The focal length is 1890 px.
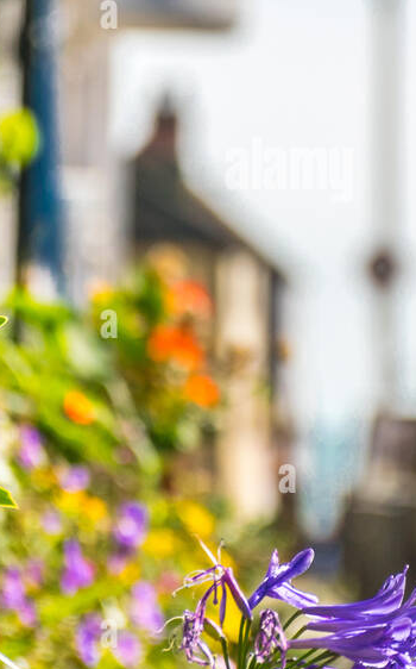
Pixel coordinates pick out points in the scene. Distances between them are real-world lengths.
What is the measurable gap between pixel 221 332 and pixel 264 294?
5153mm

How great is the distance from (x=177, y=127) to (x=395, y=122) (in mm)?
24100

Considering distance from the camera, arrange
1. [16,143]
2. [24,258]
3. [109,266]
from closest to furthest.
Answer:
[16,143], [24,258], [109,266]

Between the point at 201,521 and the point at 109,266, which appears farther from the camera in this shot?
the point at 109,266

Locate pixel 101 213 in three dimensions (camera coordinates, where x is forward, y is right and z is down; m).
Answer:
(11.56, -0.65, -0.74)

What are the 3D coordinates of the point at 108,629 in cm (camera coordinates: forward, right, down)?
(286, -15, 44)

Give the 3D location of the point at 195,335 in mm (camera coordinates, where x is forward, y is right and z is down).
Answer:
(4646, -30, 1)

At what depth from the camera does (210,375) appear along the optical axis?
4.88 m

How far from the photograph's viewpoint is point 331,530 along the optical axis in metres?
21.1

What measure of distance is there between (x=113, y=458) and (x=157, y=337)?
72cm

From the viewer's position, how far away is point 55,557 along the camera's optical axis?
10.3 feet

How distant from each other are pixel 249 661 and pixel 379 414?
1580 centimetres

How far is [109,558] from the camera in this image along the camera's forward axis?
10.5 feet

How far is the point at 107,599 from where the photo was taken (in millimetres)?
2945

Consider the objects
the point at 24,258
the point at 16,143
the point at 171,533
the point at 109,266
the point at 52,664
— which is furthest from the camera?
the point at 109,266

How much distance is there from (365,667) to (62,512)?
208cm

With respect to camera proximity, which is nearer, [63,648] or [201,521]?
[63,648]

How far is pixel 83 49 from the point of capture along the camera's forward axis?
1065 centimetres

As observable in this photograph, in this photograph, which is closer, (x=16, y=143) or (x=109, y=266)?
(x=16, y=143)

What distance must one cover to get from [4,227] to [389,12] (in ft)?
18.0

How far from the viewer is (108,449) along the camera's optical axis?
3.70m

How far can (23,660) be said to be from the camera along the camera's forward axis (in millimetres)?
2597

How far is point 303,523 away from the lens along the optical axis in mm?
10391
